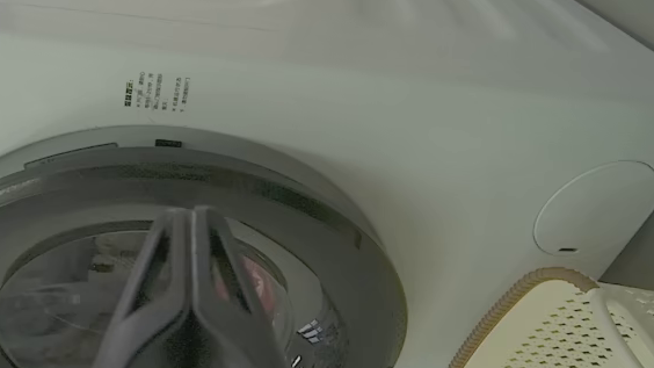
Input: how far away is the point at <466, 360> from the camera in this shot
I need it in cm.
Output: 61.9
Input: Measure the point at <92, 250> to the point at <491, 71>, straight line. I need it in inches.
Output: 14.1
